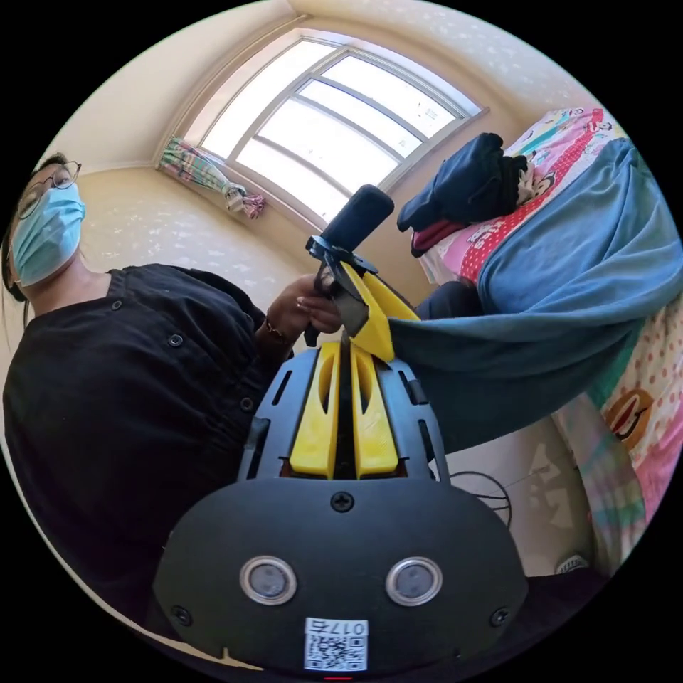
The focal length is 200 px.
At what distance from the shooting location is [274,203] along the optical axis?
3.977 ft

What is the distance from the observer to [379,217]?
178mm

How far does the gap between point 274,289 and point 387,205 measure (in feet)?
3.179

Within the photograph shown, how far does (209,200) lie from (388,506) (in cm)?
197.4

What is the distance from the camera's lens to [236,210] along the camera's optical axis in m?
1.150

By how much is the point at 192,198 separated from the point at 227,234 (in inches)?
23.03

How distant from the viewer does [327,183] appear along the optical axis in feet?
4.089

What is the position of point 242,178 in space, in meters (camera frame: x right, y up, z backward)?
(-0.742, 1.323, -1.113)

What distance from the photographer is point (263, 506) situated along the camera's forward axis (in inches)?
1.65

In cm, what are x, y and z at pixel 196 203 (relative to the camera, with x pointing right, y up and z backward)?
(-106.3, 108.9, -103.3)

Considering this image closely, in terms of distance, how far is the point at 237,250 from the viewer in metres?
1.029

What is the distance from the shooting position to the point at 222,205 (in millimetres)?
1178

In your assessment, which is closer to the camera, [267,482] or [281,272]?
[267,482]

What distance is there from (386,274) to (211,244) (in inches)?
47.00

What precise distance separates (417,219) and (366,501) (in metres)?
0.782

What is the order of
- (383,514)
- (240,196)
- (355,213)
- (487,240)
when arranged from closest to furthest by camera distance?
(383,514) → (355,213) → (487,240) → (240,196)

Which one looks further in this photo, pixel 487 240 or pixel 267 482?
pixel 487 240

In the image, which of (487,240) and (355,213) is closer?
(355,213)

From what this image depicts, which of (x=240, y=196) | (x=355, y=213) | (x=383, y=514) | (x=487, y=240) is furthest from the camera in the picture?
(x=240, y=196)

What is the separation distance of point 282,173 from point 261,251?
767 mm

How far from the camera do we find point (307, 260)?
4.777ft

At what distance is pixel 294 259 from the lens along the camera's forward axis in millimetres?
1444

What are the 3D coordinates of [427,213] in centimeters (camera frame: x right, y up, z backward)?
(29.5, 44.8, -53.7)
